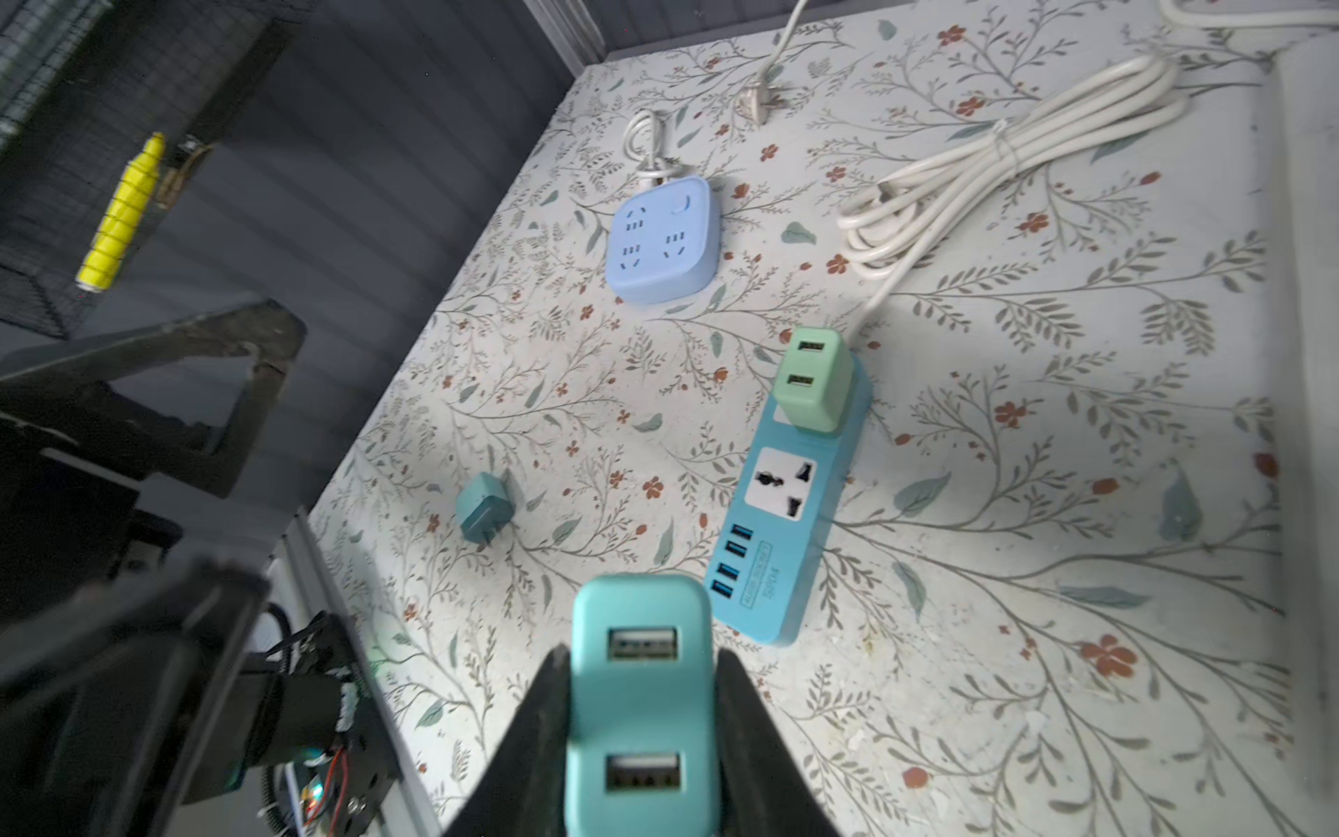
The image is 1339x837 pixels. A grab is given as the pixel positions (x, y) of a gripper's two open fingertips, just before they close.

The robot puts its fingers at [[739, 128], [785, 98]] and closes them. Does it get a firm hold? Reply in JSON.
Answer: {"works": true}

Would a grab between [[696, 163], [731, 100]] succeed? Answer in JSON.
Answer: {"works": false, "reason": "misses"}

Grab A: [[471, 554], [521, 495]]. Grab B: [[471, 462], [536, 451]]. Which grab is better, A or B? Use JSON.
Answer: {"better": "A", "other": "misses"}

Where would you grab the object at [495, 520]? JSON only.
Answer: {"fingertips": [[468, 544], [520, 492]]}

